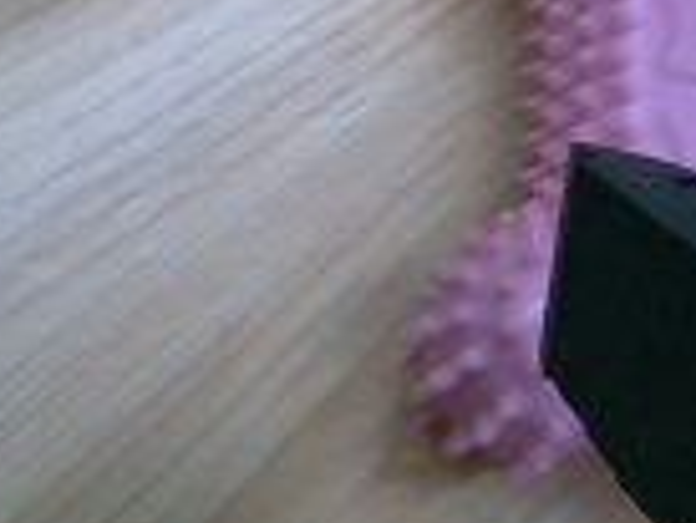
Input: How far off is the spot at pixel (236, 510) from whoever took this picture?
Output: 14.6 centimeters.
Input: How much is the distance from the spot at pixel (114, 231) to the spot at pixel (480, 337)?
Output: 5.2 centimeters.
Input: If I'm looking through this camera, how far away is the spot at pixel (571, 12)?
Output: 16.1 centimeters.
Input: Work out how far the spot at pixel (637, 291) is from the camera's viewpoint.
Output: 9.4 centimeters.
